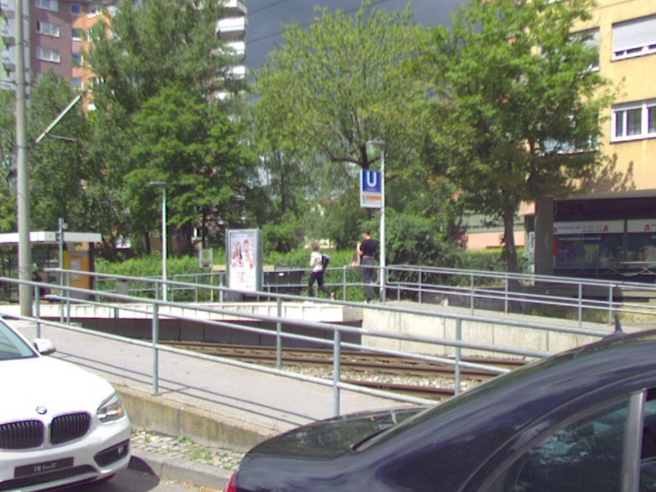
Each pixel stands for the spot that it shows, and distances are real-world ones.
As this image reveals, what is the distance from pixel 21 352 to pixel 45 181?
2071 inches

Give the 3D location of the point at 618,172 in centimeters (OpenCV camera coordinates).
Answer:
(1015, -247, 2655)

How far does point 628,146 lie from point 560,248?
624cm

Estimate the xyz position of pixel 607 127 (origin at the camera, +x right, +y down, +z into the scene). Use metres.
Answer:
(9.84, -4.02, 26.88)

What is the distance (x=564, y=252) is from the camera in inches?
1232

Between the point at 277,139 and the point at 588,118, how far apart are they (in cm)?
1699

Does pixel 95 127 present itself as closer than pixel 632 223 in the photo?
No

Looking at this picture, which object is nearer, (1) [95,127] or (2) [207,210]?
(2) [207,210]

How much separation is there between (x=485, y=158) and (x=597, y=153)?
15.7 feet

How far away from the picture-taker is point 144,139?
53857 mm

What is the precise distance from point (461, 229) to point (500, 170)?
45138mm

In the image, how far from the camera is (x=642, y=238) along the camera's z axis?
97.5 feet

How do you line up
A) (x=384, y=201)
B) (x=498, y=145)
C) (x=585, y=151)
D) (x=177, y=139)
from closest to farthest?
(x=384, y=201)
(x=498, y=145)
(x=585, y=151)
(x=177, y=139)

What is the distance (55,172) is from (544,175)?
41.4 meters

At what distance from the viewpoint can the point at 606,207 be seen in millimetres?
30468

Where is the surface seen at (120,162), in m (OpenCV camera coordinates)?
(-14.80, -5.75, 54.42)

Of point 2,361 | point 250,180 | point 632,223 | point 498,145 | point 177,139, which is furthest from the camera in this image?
point 250,180

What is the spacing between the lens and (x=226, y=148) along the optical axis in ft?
173

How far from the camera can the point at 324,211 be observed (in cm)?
5811

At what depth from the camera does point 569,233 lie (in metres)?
31.2

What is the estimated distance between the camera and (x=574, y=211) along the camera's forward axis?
31482 mm

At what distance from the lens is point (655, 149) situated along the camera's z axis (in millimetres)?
25648
